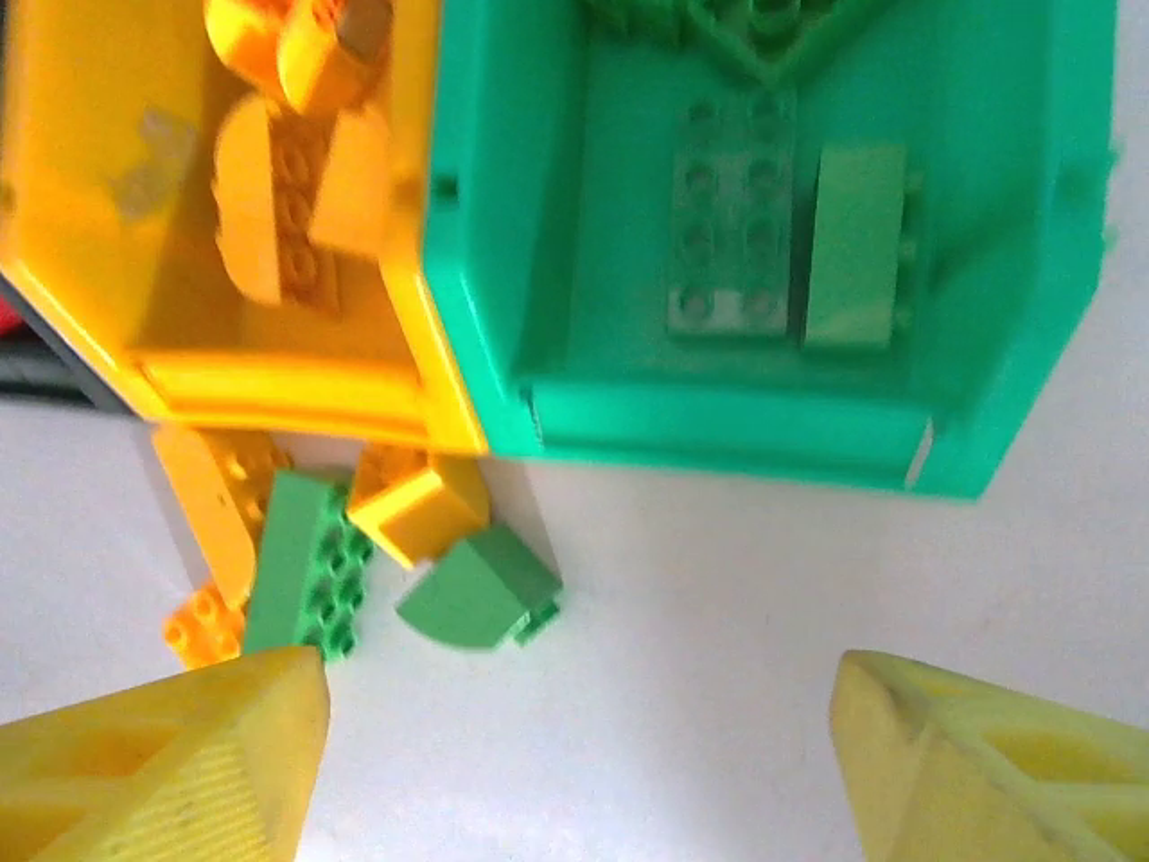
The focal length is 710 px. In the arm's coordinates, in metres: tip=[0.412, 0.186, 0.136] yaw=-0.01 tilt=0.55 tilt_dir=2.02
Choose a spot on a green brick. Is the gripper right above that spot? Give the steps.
Green brick: at (309, 591)
Going straight down, the gripper lands at: (687, 554)
Error right in the picture ≈ -0.110 m
Error up in the picture ≈ -0.012 m
Picture right, in the arm's axes = (cos(yaw), sin(yaw)) = (cos(-0.01), sin(-0.01)) = (1.000, -0.010)
Picture up, in the arm's axes = (-sin(yaw), cos(yaw)) = (0.010, 1.000)
Move = error right × picture right + error up × picture up = -0.110 × (1.000, -0.010) + (-0.012) × (0.010, 1.000) = (-0.110, -0.011) m
New position = tip + move = (0.412, 0.186) + (-0.110, -0.011) = (0.302, 0.175) m
Distance to move = √((-0.110)² + (-0.011)²) = 0.111 m
Lined up (within 0.02 m)? 0.111 ≥ 0.02, so no
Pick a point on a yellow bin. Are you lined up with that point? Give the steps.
Yellow bin: at (121, 94)
Going straight down, the gripper lands at: (687, 554)
Error right in the picture ≈ -0.151 m
Error up in the picture ≈ 0.130 m
Picture right, in the arm's axes = (cos(yaw), sin(yaw)) = (cos(-0.01), sin(-0.01)) = (1.000, -0.010)
Picture up, in the arm's axes = (-sin(yaw), cos(yaw)) = (0.010, 1.000)
Move = error right × picture right + error up × picture up = -0.151 × (1.000, -0.010) + 0.130 × (0.010, 1.000) = (-0.150, 0.132) m
New position = tip + move = (0.412, 0.186) + (-0.150, 0.132) = (0.262, 0.318) m
Distance to move = √((-0.150)² + 0.132²) = 0.200 m
Lined up (within 0.02 m)? 0.200 ≥ 0.02, so no
